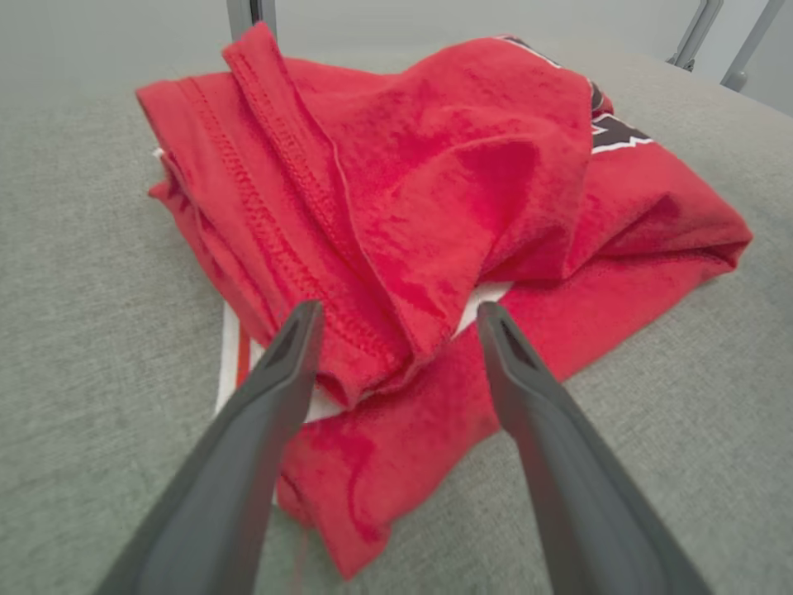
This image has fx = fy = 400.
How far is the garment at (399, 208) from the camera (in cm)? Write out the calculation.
Real size ~ 17.1 cm
Endpoints: (221, 352), (571, 71)
Size in pixels = sqrt((571 - 221)**2 + (352 - 71)**2) = 449 px
Depth = focal length * real size / size in pixels = 400 * 17.1 / 449 = 15.2 cm
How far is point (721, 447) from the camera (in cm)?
13.8
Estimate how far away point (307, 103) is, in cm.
14.1
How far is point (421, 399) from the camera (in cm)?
11.9
